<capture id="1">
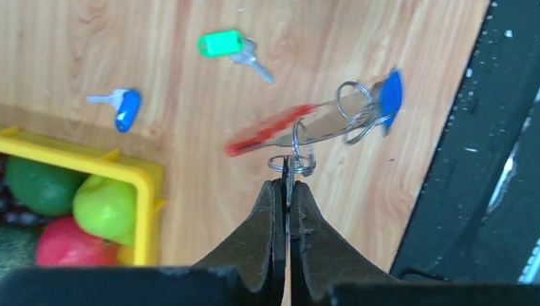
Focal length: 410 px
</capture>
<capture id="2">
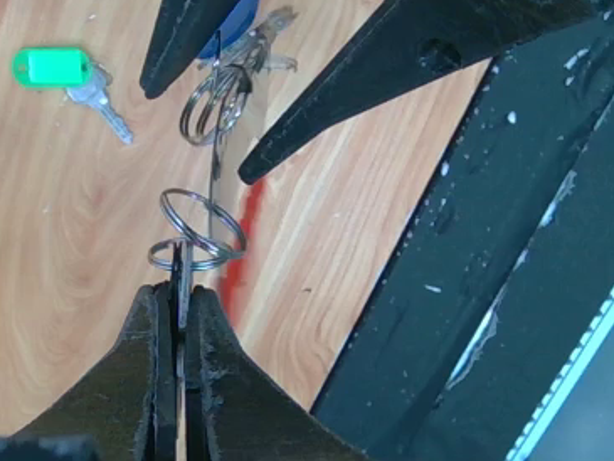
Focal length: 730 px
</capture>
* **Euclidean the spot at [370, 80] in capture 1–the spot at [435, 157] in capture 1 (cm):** 10
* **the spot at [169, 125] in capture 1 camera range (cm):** 44
